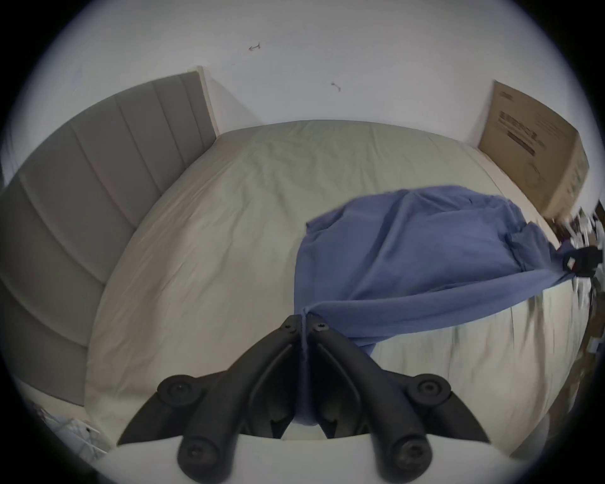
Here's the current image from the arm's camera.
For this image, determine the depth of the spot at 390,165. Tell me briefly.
Depth: 387 mm.
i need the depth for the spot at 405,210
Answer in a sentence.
It's about 256 mm away.
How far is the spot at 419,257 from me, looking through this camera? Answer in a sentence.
Its depth is about 207 mm.
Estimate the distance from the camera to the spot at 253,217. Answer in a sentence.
It's roughly 298 mm from the lens.
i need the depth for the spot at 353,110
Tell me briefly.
Close to 649 mm.
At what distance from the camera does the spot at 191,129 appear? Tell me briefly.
Roughly 503 mm from the viewpoint.
